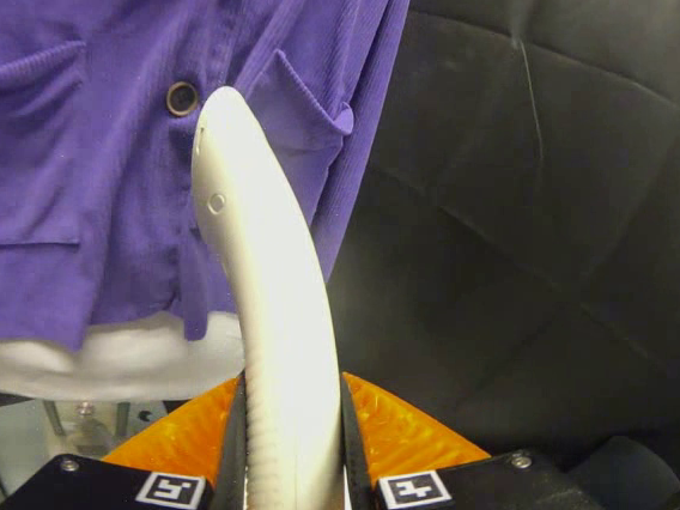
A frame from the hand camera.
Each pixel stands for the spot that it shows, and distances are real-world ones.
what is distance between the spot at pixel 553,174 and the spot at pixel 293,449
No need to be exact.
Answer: 0.56 m
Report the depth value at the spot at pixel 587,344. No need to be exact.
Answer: 0.48 m
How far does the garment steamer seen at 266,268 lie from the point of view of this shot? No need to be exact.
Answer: 0.12 m
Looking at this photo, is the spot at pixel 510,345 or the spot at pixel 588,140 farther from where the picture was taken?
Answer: the spot at pixel 510,345
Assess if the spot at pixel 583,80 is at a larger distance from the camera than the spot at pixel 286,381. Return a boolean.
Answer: true
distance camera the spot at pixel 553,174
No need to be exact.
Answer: 0.51 m
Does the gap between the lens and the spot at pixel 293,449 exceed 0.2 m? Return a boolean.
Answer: false
